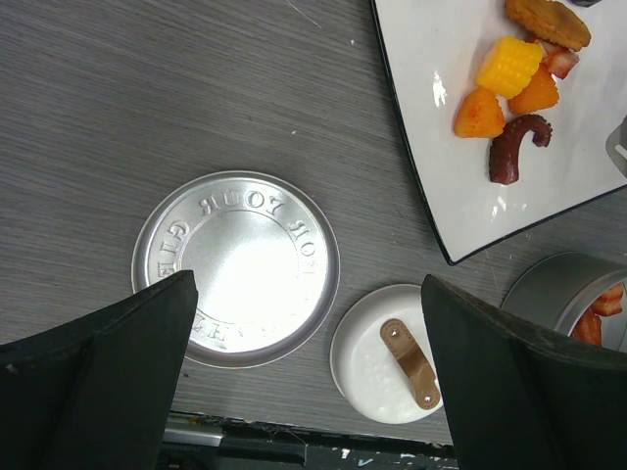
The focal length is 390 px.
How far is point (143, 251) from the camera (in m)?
0.252
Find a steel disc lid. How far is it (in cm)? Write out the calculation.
Pixel: (258, 244)
Edges: (178, 189), (301, 343)
Apparent size = sqrt((301 - 178)^2 + (343 - 189)^2) = 197 px
Real size: about 14.1 cm
Depth = focal length * real size / apparent size = 390 * 14.1 / 197 = 27.9 cm
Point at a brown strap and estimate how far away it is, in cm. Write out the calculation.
Pixel: (397, 337)
Edges: (402, 369), (424, 356)
Apparent size = sqrt((424 - 402)^2 + (369 - 356)^2) = 26 px
Real size: about 1.8 cm
Depth = focal length * real size / apparent size = 390 * 1.8 / 26 = 27.0 cm
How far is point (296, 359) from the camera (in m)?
0.292
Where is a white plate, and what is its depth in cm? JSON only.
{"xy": [436, 41], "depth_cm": 25.9}
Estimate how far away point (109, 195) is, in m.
0.245
